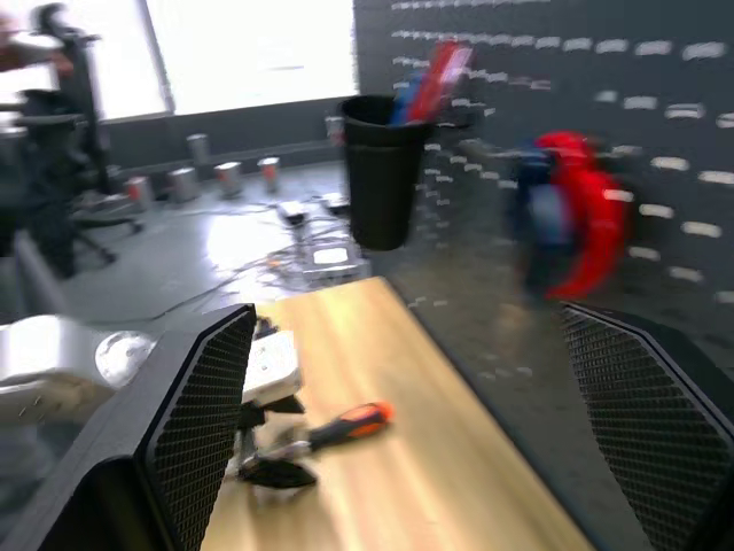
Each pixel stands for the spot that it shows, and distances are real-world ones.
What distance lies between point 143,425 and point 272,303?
0.608 m

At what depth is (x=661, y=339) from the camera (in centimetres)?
7.6

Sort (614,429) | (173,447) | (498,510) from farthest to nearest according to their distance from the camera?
(498,510) > (614,429) > (173,447)

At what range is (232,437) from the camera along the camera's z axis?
86 mm

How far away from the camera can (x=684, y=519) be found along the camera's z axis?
66 mm

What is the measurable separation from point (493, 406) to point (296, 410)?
20.4cm

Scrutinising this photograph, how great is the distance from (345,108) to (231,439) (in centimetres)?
36.0

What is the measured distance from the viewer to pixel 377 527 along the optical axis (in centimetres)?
35.7

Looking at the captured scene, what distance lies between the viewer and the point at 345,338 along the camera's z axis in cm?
57.8

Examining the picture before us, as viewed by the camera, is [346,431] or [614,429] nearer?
[614,429]

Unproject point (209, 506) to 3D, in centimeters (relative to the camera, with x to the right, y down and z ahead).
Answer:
(-2.5, 3.9, 7.5)

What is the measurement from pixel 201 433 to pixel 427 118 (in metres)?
0.336

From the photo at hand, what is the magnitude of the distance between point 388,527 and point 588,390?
316 mm

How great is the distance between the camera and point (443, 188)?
1.466 feet

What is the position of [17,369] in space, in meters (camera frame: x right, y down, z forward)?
(-0.212, 0.059, 0.277)

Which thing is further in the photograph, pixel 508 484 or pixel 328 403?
pixel 328 403

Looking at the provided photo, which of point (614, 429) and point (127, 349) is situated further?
point (127, 349)

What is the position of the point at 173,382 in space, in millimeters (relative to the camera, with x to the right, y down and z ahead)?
(-28, 16, 67)

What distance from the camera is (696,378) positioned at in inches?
2.66

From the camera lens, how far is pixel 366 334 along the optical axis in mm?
580

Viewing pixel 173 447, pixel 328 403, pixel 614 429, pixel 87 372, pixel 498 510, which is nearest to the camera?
pixel 173 447

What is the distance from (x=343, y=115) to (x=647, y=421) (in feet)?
1.158

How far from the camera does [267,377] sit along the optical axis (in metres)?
0.319
